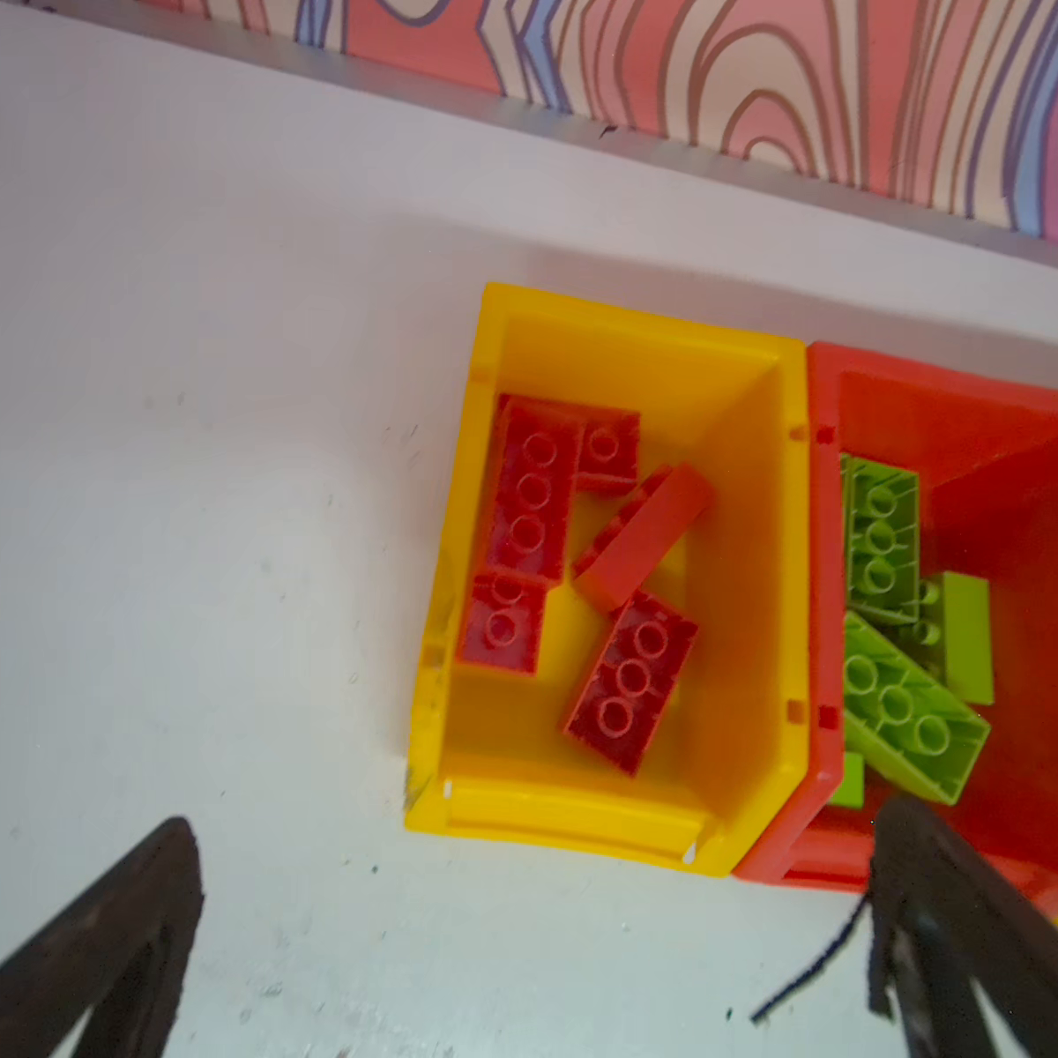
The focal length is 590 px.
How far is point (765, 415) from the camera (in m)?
0.22
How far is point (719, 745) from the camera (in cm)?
21.8
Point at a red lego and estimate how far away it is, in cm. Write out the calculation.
Pixel: (642, 659)
Edge pixels: (598, 752), (670, 608)
Size in pixels = √((670 − 598)² + (752 − 608)²) = 161 px
Real size ≈ 6.2 cm
Distance from the camera = focal length × real size / size in pixels = 590 × 6.2 / 161 = 22.7 cm
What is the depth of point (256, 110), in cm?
31.5
